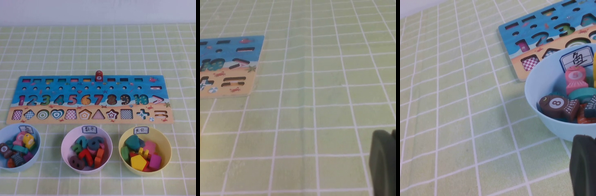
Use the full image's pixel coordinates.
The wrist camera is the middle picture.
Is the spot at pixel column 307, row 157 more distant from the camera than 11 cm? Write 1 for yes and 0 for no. 1
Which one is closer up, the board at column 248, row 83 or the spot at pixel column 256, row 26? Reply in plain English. Measured from the camera, the closer of the board at column 248, row 83 and the spot at pixel column 256, row 26 is the board at column 248, row 83.
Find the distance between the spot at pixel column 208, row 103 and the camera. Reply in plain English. In camera coordinates, the spot at pixel column 208, row 103 has a depth of 35.6 cm.
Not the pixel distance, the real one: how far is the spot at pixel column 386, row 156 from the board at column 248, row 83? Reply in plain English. The distance of the spot at pixel column 386, row 156 from the board at column 248, row 83 is about 30.9 cm.
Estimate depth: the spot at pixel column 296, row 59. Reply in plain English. From where the picture was taken, the spot at pixel column 296, row 59 is about 41.6 cm away.
